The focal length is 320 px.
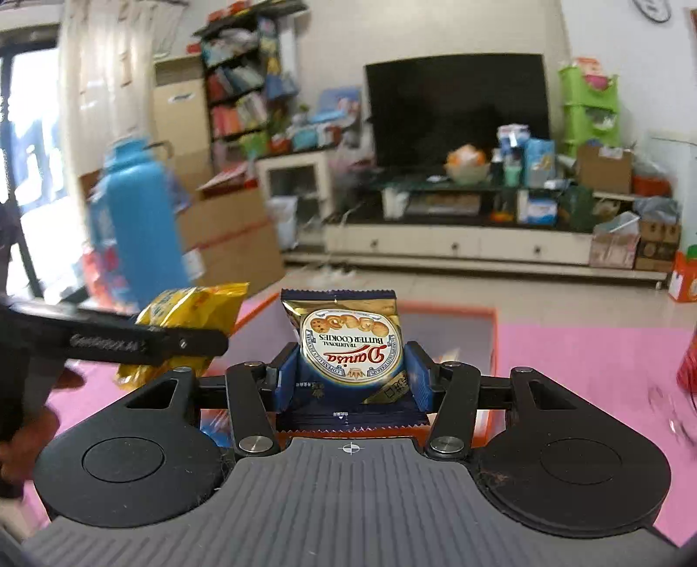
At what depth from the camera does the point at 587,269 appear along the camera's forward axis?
4.135 feet

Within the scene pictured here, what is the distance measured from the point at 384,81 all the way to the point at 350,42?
0.596 meters

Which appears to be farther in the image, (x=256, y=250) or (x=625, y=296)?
(x=256, y=250)

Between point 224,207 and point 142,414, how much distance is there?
5.283 feet

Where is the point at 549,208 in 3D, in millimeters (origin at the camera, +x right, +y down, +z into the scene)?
(887, -299, 1283)

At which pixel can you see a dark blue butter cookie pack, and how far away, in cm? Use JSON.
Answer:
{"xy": [350, 348], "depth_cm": 12.3}

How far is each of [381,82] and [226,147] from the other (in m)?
1.265

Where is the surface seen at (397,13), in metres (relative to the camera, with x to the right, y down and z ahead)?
(0.276, -1.724, 1.639)

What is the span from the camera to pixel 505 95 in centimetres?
136.6

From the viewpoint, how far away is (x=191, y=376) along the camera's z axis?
8.2cm

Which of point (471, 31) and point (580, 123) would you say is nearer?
point (580, 123)

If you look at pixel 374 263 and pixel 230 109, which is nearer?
pixel 374 263

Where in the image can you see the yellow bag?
(195, 310)

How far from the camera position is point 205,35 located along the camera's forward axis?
179.0 centimetres

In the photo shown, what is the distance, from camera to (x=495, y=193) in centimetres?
149.8

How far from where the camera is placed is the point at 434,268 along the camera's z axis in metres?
1.685

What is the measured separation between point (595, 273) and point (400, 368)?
159.2 centimetres

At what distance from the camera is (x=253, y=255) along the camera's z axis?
1652mm

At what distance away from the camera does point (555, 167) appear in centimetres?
133.8

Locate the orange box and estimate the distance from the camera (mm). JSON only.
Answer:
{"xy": [495, 344], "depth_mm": 287}
